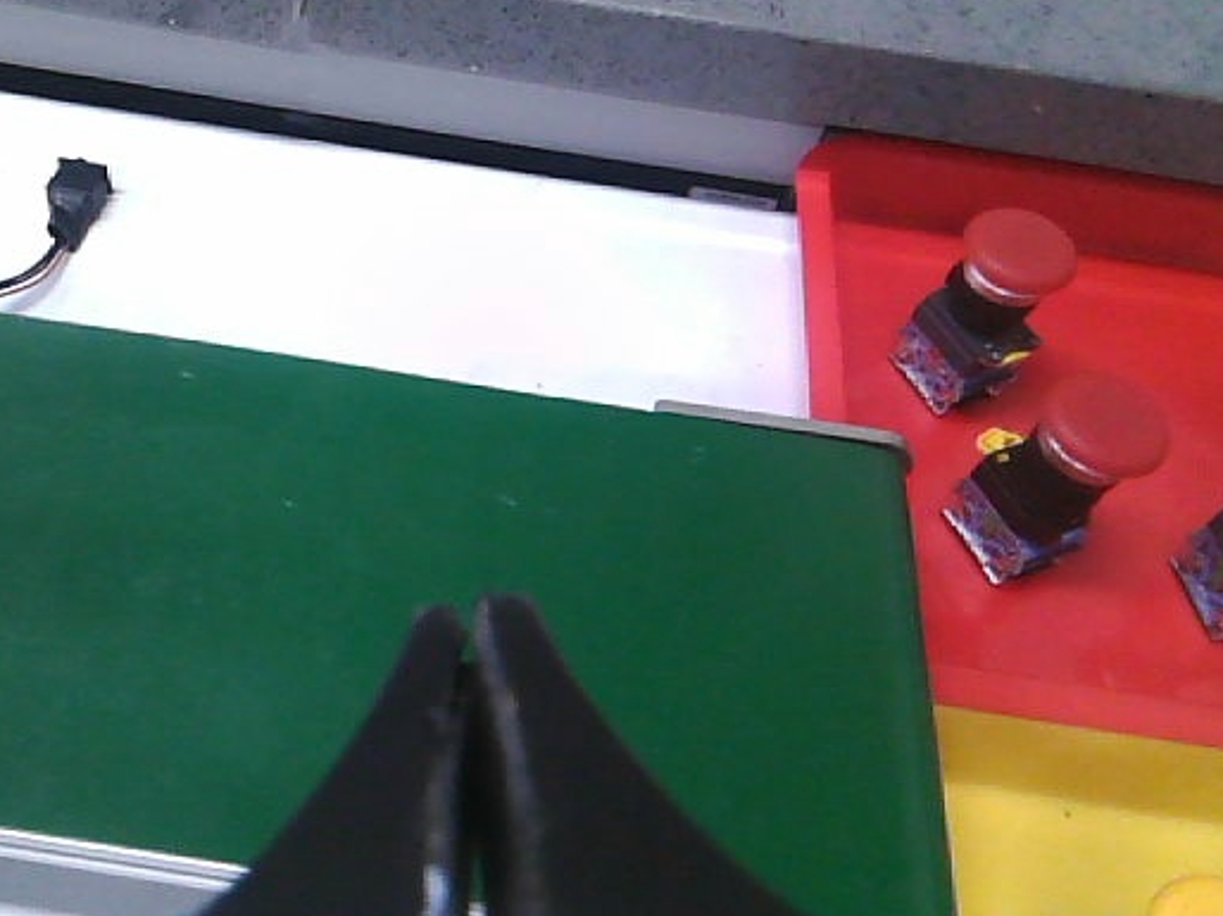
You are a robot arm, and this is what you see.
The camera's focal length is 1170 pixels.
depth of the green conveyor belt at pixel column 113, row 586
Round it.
31 cm
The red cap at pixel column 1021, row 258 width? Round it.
3 cm
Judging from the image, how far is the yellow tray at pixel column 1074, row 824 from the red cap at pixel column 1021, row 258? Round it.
18 cm
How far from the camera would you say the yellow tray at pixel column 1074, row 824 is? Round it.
36 cm
